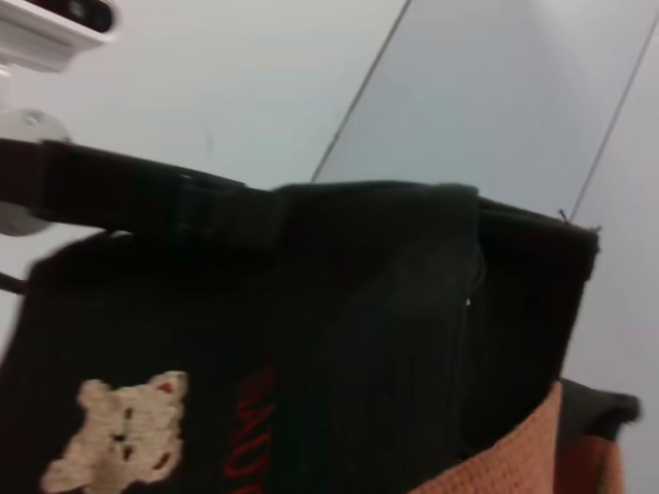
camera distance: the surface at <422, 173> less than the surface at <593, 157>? No.
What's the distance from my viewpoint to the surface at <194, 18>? 30.2 inches.
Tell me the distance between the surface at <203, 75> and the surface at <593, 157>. 18.5 inches.
